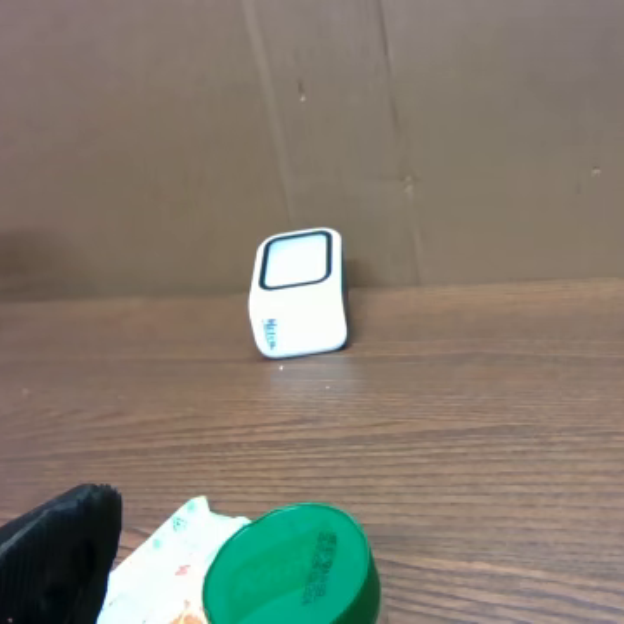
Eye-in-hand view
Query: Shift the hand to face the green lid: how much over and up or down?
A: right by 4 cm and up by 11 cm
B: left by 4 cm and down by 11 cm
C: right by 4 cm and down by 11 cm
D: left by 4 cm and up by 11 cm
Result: B
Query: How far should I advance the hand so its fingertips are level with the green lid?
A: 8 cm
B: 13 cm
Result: A
